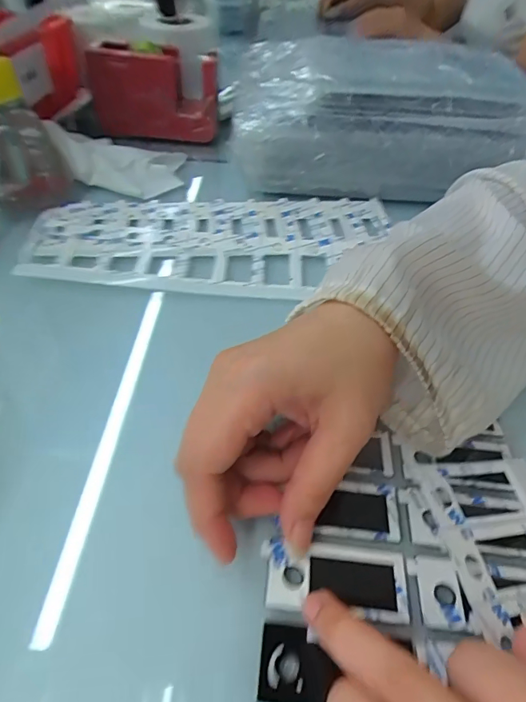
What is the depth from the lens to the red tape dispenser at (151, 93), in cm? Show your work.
Edges: (88, 87), (217, 87)
Real size across the view ~ 13.9 cm
Size in the image = 217 - 88 = 129 px
Focal length ~ 450 px
Distance from the camera = focal length * real size / size in the image = 450 * 13.9 / 129 = 48.5 cm
